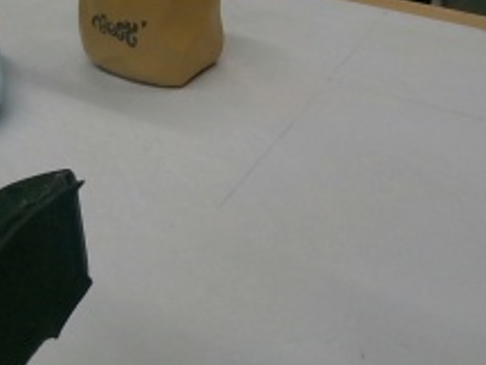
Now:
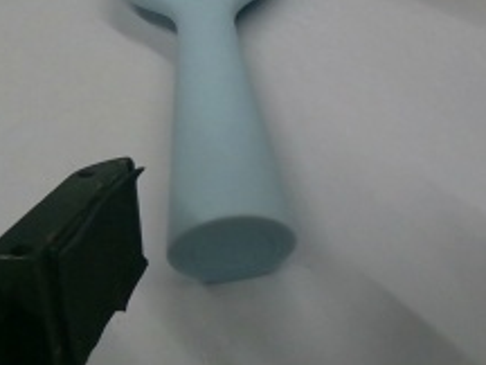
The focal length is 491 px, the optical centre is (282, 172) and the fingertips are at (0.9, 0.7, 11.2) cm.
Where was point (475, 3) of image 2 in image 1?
[164, 111]
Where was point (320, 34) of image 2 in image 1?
[34, 145]
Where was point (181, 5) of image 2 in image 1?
out of view
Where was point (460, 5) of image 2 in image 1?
[151, 114]
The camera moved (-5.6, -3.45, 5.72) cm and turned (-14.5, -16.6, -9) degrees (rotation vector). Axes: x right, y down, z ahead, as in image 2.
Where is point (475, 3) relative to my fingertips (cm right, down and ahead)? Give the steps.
In image 1: (164, 111)
Lens distortion: small
With the camera's turn undone = (164, 111) rotated by (14.5, 16.6, 9) degrees = (327, -27)
Shift in x = 327 − 475 = -148 px
Pixels from centre = 327 − 282 = 45 px
Depth = (focal length × move right − pixels from centre × move ahead) ÷ shift = (491 × (-5.6) − 45 × 5.72) ÷ (-148) = (-2749.6 − 257.4) ÷ (-148) = -3007 ÷ (-148) = 20.3 cm
Right of the camera = (x − centre x) × depth ÷ focal length = (475 − 282) × 20.3 ÷ 491 = 8.0 cm
Down from the camera = (y − centre y) × depth ÷ focal length = (3 − 172) × 20.3 ÷ 491 = -7.0 cm
From the fingertips = (right, down, depth) − fingertips = (8.0, -7.0, 20.3) − (0.9, 0.7, 11.2) = (7.1, -7.7, 9.1) cm
Between the fingers? no
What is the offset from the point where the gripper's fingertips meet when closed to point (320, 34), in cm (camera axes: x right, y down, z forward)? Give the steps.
In image 1: (34, 145)
Lens distortion: small
With the camera's turn undone = (34, 145) rotated by (14.5, 16.6, 9) degrees = (202, -3)
Shift in x = 202 − 320 = -118 px
Pixels from centre = 202 − 282 = -80 px
Depth = (focal length × move right − pixels from centre × move ahead) ÷ shift = (491 × (-5.6) − (-80) × 5.72) ÷ (-118) = (-2749.6 − (-457.6)) ÷ (-118) = -2292 ÷ (-118) = 19.4 cm
Right of the camera = (x − centre x) × depth ÷ focal length = (320 − 282) × 19.4 ÷ 491 = 1.5 cm
Down from the camera = (y − centre y) × depth ÷ focal length = (34 − 172) × 19.4 ÷ 491 = -5.5 cm
From the fingertips = (right, down, depth) − fingertips = (1.5, -5.5, 19.4) − (0.9, 0.7, 11.2) = (0.6, -6.2, 8.2) cm
Between the fingers? no
